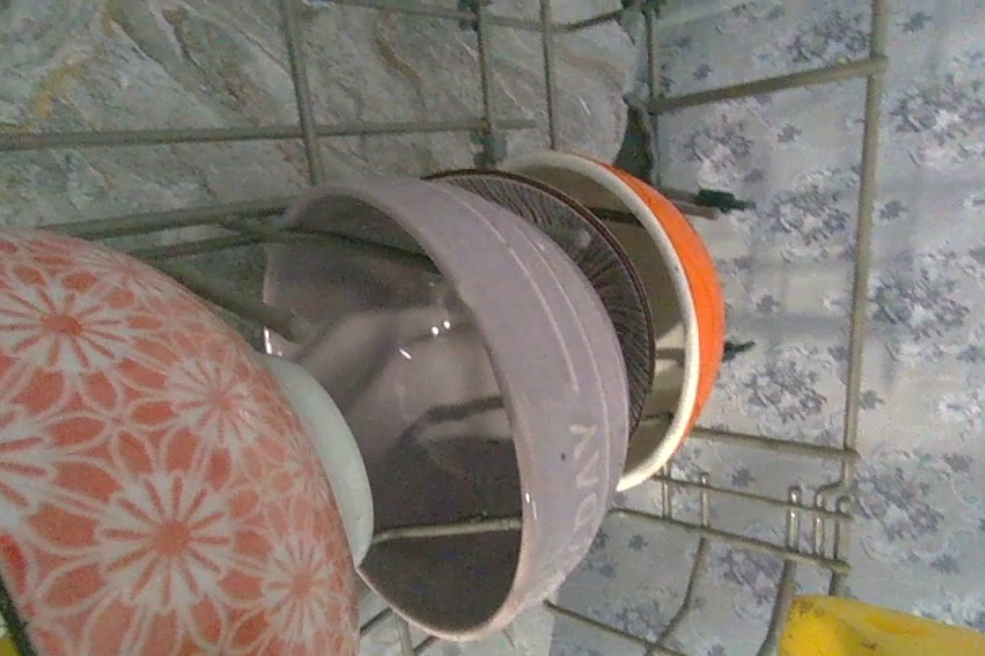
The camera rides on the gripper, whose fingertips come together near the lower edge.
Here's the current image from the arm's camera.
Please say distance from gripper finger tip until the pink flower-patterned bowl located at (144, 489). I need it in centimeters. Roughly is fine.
5 centimeters
